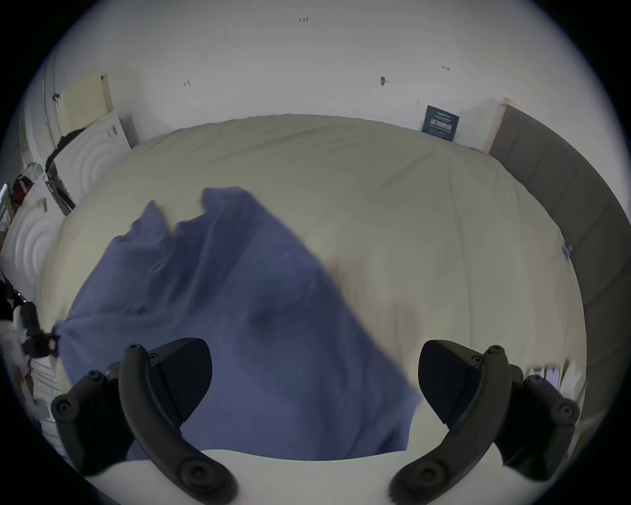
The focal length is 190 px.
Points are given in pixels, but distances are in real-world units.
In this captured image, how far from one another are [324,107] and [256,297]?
0.88m

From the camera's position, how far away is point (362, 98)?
2.037ft

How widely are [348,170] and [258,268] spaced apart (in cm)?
24.6

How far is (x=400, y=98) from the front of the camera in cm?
58.2

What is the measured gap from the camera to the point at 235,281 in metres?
0.19

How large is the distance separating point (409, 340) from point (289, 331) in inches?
4.68

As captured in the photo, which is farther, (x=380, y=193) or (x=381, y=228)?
(x=380, y=193)

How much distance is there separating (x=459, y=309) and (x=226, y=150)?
0.56m

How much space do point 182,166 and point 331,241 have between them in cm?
43.7

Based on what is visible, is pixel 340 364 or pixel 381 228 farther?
pixel 381 228

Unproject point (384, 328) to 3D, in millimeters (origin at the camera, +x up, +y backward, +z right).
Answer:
(-75, -165, 67)

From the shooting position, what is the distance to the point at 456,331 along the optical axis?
0.16m

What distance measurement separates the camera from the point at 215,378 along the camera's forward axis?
0.13 m

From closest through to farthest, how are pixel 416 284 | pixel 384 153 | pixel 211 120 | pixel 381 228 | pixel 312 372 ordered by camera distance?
pixel 312 372
pixel 416 284
pixel 381 228
pixel 384 153
pixel 211 120

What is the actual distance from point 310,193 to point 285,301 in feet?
0.56

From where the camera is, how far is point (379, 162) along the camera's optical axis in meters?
0.35

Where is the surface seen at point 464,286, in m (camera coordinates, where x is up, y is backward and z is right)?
(-0.043, -0.188, 0.192)

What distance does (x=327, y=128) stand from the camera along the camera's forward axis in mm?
477

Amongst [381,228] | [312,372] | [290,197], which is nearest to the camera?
[312,372]

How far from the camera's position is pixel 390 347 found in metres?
0.15

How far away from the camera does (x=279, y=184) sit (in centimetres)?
29.1

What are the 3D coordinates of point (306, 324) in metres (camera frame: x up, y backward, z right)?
(-0.068, -0.168, -0.009)
